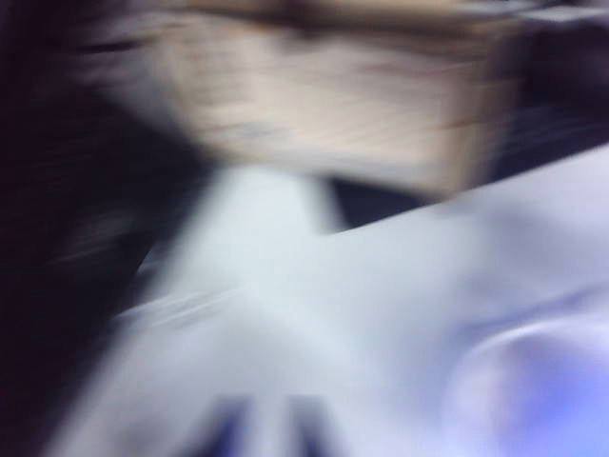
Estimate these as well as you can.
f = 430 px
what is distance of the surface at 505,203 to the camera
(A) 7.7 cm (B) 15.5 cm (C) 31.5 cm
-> C
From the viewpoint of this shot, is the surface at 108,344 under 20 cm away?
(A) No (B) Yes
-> A
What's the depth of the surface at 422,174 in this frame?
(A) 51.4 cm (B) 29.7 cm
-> B
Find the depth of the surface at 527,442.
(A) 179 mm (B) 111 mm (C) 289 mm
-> C
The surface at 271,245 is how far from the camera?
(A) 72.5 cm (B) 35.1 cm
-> B
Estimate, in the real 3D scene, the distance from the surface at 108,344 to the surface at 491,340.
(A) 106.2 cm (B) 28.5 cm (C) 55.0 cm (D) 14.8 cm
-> B
